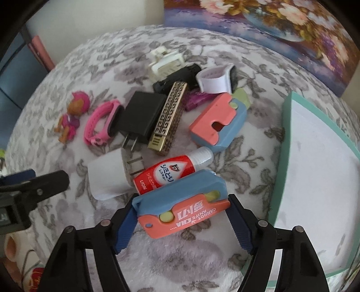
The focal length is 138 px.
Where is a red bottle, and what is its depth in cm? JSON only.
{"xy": [170, 173], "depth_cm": 11.6}
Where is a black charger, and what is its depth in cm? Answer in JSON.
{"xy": [139, 117], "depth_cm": 13.0}
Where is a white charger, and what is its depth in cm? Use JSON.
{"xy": [108, 177], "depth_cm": 11.3}
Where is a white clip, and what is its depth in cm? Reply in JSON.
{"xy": [166, 60], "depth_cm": 15.1}
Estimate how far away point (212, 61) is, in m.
0.192
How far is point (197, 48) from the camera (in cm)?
21.1
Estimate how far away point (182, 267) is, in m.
0.105
